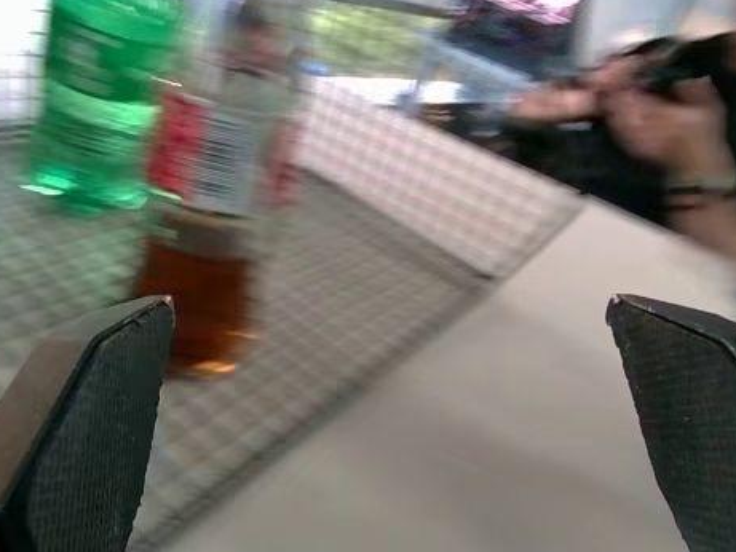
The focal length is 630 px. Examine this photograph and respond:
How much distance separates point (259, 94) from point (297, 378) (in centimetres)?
11.9

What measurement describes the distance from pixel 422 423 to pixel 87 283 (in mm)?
157

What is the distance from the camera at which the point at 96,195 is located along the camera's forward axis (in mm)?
310

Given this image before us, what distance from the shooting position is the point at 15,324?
23.7 cm

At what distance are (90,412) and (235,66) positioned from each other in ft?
0.493

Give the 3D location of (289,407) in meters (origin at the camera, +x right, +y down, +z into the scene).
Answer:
(-0.030, 0.051, 0.245)

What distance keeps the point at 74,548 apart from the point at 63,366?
1.9 centimetres

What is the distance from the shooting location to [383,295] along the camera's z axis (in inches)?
13.59

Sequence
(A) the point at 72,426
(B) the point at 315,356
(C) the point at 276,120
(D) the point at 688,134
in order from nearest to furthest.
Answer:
(A) the point at 72,426 → (C) the point at 276,120 → (B) the point at 315,356 → (D) the point at 688,134

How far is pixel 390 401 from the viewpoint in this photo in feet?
0.879

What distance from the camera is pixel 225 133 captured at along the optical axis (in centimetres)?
19.9

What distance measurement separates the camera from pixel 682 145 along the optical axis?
2.848ft

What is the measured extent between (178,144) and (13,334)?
0.335 ft

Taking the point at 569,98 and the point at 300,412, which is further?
the point at 569,98

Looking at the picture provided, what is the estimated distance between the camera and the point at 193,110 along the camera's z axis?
0.196m

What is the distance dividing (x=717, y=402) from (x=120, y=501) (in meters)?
0.073

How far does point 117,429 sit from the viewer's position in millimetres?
75

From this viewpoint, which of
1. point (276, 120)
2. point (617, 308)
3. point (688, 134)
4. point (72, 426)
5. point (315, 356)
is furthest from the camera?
point (688, 134)

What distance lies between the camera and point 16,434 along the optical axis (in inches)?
2.33

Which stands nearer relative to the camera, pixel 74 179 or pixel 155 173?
pixel 155 173

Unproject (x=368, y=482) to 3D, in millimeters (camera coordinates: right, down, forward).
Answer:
(0, 74, 226)

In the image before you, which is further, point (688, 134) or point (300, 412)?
point (688, 134)

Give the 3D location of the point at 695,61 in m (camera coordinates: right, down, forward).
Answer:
(0.483, -0.319, 0.950)
